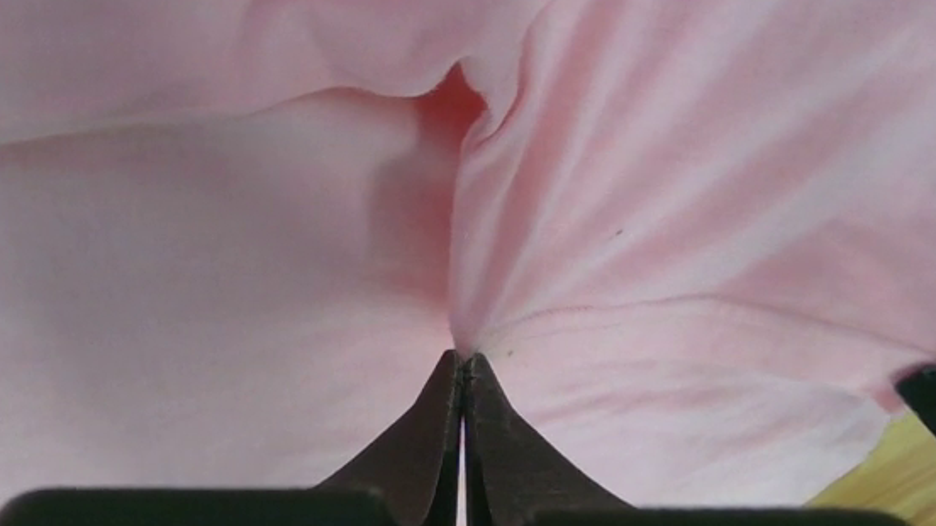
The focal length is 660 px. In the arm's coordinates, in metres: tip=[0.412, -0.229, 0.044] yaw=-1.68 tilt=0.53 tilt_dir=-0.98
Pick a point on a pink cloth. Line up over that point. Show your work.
Pink cloth: at (643, 133)
Going straight down, the gripper lands at: (419, 307)
Gap right in the image ≈ 0.059 m
Gap up in the image ≈ 0.041 m
Image right, in the arm's axes = (cos(yaw), sin(yaw)) = (cos(-1.68), sin(-1.68)) = (-0.109, -0.994)
Image up, in the arm's axes = (-sin(yaw), cos(yaw)) = (0.994, -0.109)
Move = gap right × image right + gap up × image up = 0.059 × (-0.109, -0.994) + 0.041 × (0.994, -0.109) = (0.034, -0.063) m
Target = tip + move = (0.412, -0.229) + (0.034, -0.063) = (0.446, -0.292) m
Distance to move = √(0.034² + (-0.063)²) = 0.072 m
Lined up before moving (within 0.02 m)? 0.072 ≥ 0.02, so no
